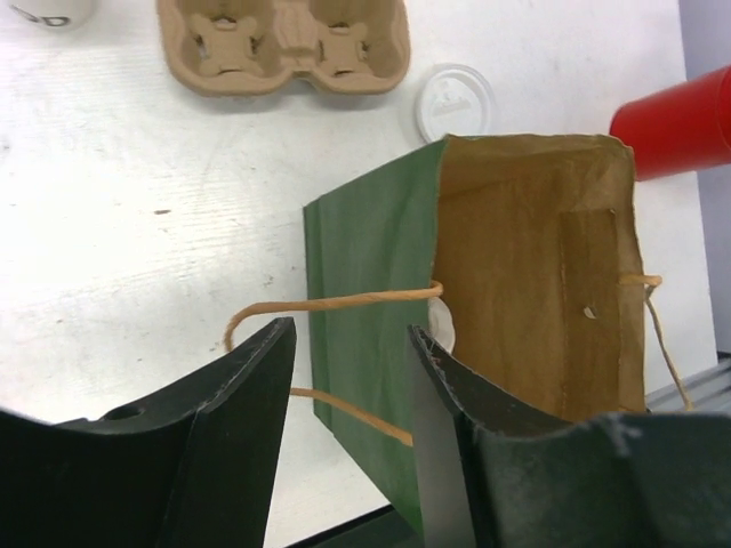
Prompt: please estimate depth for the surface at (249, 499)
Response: 10.0 centimeters

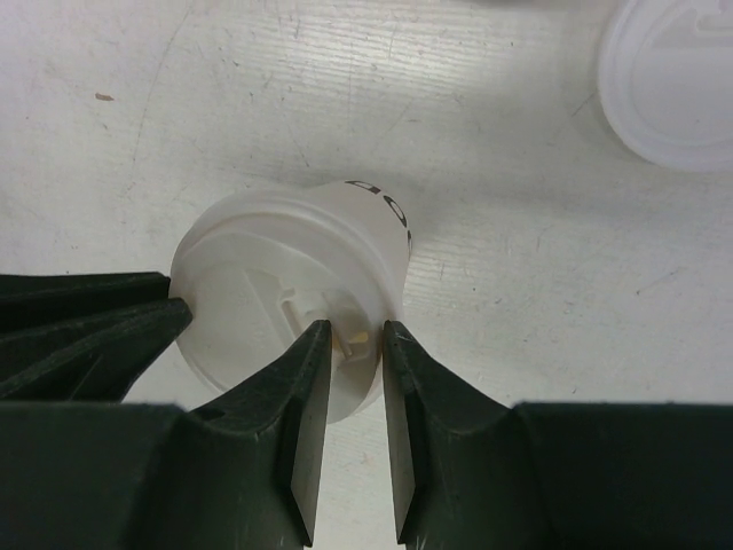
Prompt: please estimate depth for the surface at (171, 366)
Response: 33.4 centimeters

